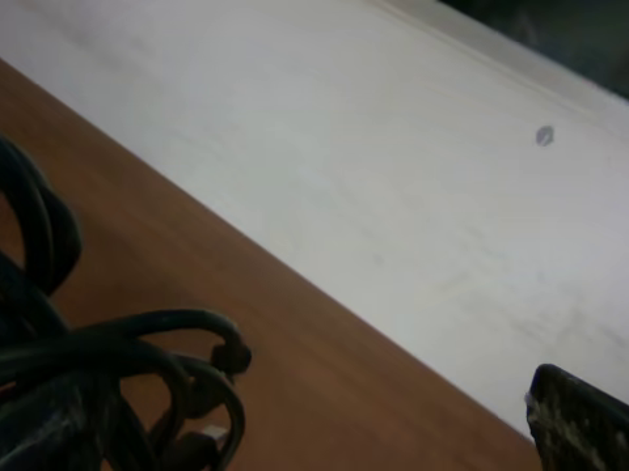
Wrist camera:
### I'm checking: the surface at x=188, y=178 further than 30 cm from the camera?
Yes.

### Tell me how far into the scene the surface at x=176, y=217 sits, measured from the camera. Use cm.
63.0 cm.

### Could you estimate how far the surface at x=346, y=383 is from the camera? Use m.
0.513 m.

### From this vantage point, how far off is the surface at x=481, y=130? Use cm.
45.4 cm.

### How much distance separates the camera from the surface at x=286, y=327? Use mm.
548 mm.

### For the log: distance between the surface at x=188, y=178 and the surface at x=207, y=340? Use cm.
29.3 cm.

